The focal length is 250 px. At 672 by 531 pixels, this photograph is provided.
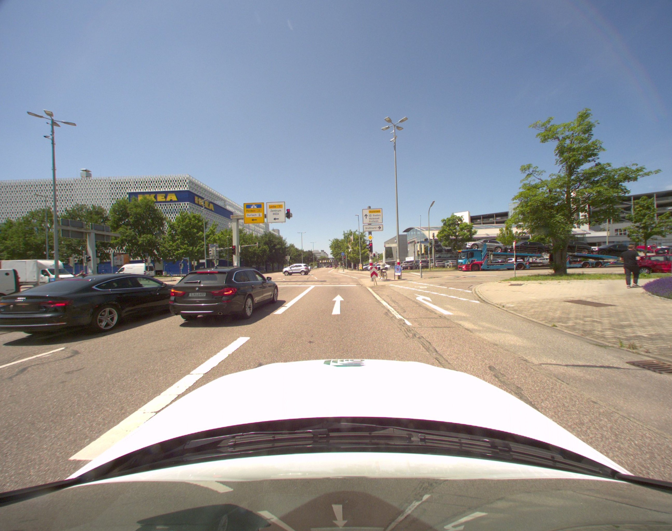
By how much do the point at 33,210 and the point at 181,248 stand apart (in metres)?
57.2

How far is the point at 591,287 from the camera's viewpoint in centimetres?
1200

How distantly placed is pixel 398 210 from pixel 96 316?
21.1 meters

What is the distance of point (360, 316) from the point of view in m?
7.51

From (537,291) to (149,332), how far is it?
14.9 meters

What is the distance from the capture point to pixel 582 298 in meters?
9.18

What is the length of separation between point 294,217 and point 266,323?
16.4 metres

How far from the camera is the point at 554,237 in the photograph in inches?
726

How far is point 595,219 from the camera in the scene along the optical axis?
1701 cm

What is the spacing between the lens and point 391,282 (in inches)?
763

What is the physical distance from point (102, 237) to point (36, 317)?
1210 inches

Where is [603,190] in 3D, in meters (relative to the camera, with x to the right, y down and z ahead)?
(15.95, -4.41, 15.26)

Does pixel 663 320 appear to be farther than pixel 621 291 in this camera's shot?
No

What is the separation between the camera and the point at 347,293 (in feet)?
43.3

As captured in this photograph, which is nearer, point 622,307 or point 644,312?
point 644,312

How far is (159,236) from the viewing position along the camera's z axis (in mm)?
58814

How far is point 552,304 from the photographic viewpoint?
8642 mm

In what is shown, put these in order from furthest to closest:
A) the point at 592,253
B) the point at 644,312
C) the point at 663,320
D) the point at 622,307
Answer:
the point at 592,253 > the point at 622,307 > the point at 644,312 > the point at 663,320

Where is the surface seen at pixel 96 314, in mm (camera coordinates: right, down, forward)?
(-5680, 1169, 5847)

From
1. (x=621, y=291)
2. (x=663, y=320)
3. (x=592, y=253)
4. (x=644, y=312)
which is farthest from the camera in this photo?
(x=592, y=253)

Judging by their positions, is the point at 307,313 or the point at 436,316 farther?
the point at 307,313

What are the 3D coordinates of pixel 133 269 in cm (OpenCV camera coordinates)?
(-3292, 89, 4001)

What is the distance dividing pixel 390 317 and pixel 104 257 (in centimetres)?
7997
